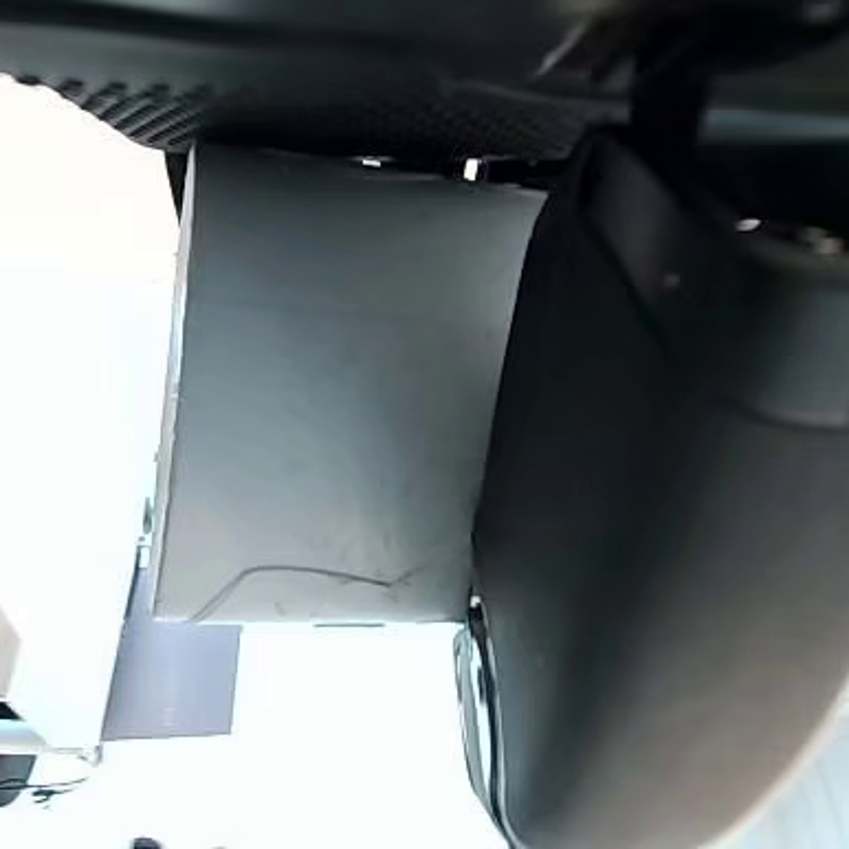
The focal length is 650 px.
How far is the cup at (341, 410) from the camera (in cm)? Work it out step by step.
Physical size ≈ 6.0 cm
Edge pixels: (319, 621), (366, 172)
Size in pixels = √((366 − 319)² + (621 − 172)²) = 451 px
Depth = focal length × physical size / size in pixels = 650 × 6.0 / 451 = 8.6 cm
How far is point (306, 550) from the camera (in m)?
0.09
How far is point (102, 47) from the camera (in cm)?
5.1
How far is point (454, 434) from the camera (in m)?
0.09
